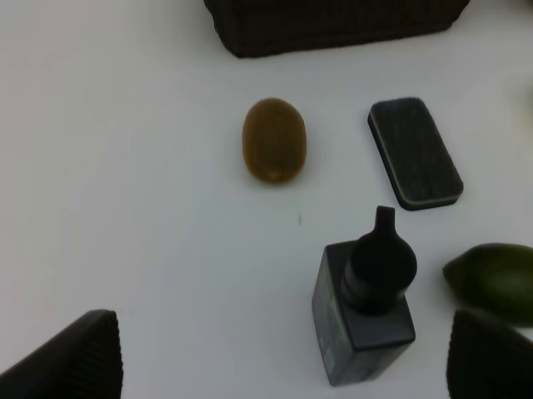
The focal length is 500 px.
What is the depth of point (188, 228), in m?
0.41
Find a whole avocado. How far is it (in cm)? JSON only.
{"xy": [491, 278], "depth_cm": 34.2}
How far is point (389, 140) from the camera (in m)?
0.44
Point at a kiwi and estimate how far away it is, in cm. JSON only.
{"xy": [275, 139], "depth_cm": 41.0}
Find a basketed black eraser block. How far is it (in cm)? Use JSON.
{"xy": [425, 178], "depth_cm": 41.9}
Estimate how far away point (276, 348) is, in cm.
36.1
